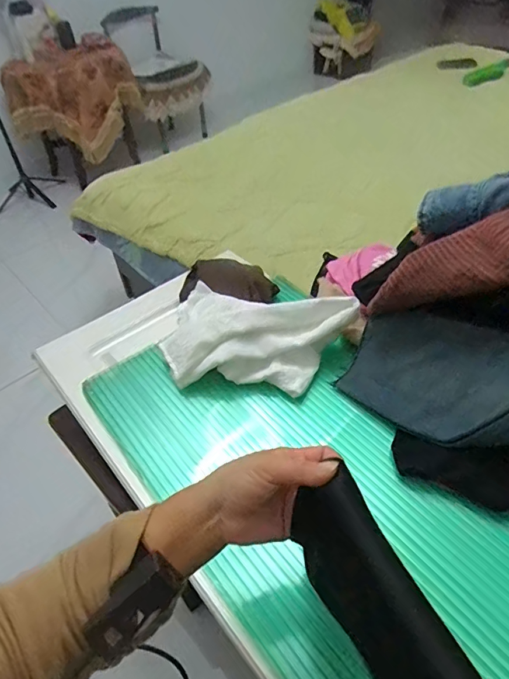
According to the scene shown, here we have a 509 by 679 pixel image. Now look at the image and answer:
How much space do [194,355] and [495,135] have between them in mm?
1149

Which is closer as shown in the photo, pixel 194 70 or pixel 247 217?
pixel 247 217

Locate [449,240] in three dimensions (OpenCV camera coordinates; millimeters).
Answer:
(244, -124, 582)

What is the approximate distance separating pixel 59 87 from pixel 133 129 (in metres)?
0.47

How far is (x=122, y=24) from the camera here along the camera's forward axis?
209.5cm

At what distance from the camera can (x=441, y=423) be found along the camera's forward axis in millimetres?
584

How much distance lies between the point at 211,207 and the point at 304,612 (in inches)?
35.61

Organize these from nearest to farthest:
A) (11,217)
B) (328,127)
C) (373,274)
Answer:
(373,274) → (328,127) → (11,217)

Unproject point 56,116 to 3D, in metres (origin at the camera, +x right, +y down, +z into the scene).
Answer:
(-0.831, -0.934, 1.952)

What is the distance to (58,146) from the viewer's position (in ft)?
6.89

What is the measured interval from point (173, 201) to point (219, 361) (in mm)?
628

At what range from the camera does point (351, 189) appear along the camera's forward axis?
3.876ft

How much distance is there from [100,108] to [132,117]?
262mm

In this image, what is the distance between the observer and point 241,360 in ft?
2.29

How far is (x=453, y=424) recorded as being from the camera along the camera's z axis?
1.882 ft

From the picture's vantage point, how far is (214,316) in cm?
71.0

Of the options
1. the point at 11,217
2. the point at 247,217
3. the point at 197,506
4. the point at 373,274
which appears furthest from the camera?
the point at 11,217

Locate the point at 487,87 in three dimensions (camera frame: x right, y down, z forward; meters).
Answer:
(0.770, -0.834, 1.541)

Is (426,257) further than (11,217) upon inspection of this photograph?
No

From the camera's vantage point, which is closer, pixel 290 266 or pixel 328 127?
pixel 290 266

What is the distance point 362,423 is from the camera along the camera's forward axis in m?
0.65

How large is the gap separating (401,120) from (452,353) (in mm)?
1073

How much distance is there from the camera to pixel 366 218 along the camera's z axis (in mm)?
1094
